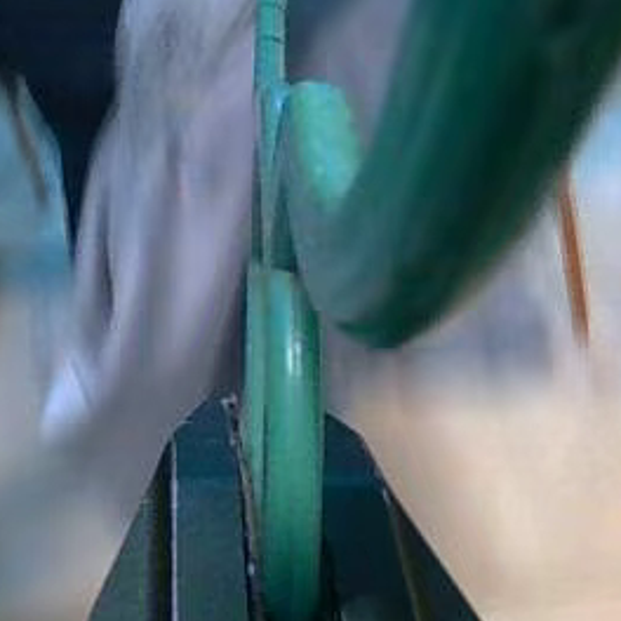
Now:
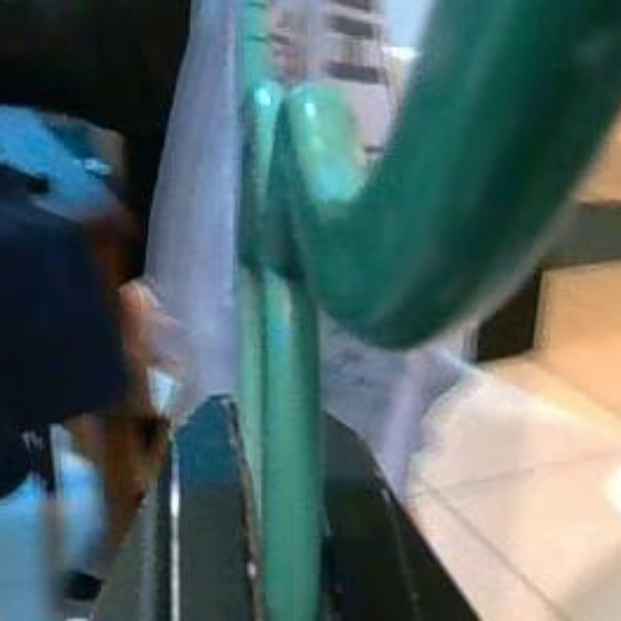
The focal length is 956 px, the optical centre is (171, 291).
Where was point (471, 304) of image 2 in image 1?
on the gripper
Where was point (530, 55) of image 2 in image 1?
on the gripper
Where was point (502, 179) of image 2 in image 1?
on the gripper
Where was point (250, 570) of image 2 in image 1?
on the gripper
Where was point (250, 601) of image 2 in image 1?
on the gripper
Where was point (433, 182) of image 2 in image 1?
on the gripper
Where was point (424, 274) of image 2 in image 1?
on the gripper
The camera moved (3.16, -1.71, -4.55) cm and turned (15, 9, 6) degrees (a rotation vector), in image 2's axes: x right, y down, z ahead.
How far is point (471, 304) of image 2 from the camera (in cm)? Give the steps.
Same point in image 1: it moves with the camera, so can't triangulate
Estimated depth: about 5.8 cm
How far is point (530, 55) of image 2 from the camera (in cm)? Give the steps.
Same point in image 1: it moves with the camera, so can't triangulate
Estimated depth: about 5.1 cm
